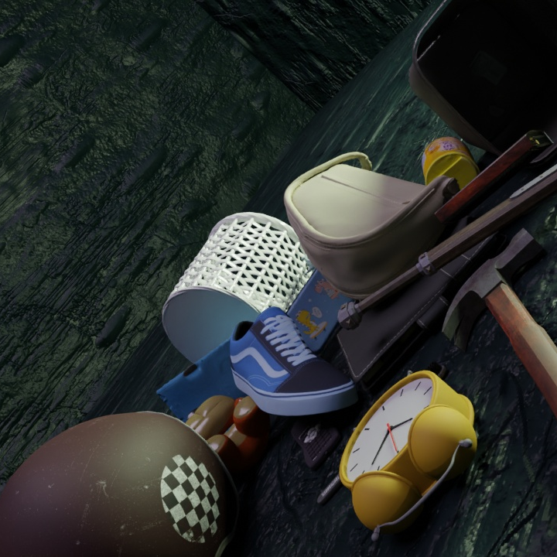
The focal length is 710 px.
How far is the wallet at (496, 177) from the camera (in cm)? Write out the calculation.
Edges: (438, 219), (546, 133)
Physical span ≈ 14.0 cm
Span in pixels = √((546 - 438)² + (219 - 133)²) = 138 px
Distance = focal length × physical span / span in pixels = 710 × 14.0 / 138 = 72.0 cm
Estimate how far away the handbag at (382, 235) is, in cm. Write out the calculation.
Edges: (320, 272), (454, 179)
Physical span ≈ 19.6 cm
Span in pixels = √((454 - 320)² + (272 - 179)²) = 163 px
Distance = focal length × physical span / span in pixels = 710 × 19.6 / 163 = 85.4 cm
